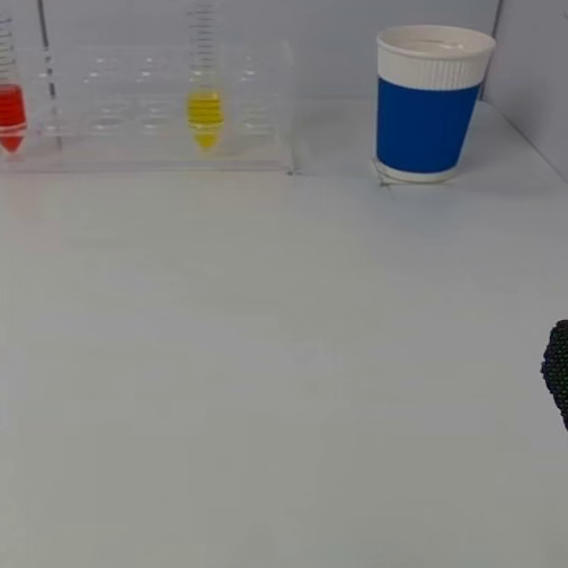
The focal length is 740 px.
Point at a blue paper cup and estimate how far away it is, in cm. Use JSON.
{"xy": [434, 58], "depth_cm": 45.7}
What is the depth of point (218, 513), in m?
0.28
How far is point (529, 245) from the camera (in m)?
0.45
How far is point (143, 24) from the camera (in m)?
0.64
